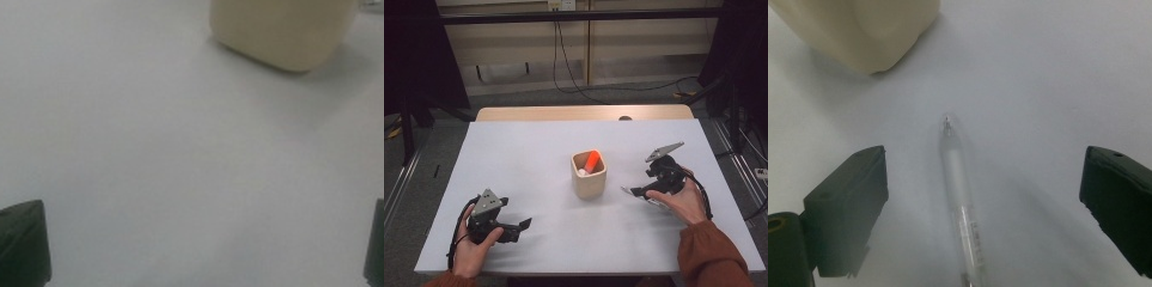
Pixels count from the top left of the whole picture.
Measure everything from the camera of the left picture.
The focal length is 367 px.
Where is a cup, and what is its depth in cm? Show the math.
Pixel: (285, 24)
Opposite edges: (212, 31), (346, 31)
Apparent size = 346 - 212 = 134 px
True size ≈ 7.8 cm
Distance = focal length * true size / apparent size = 367 * 7.8 / 134 = 21.4 cm
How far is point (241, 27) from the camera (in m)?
0.217
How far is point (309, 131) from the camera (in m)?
0.200
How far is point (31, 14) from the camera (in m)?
0.257
